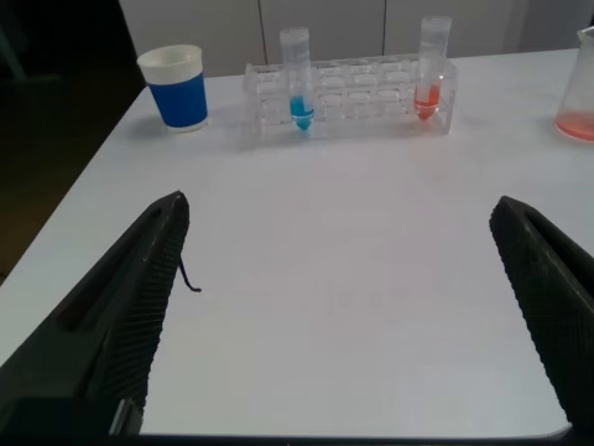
Query: To keep the blue-and-white paper cup in the shot while discarding one half, left or right, which half goes?
Result: Right
Query: If a detector's box for the test tube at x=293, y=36 landed squarely on the blue-and-white paper cup, is the box displaced to the right or left of where it belongs?
Result: Left
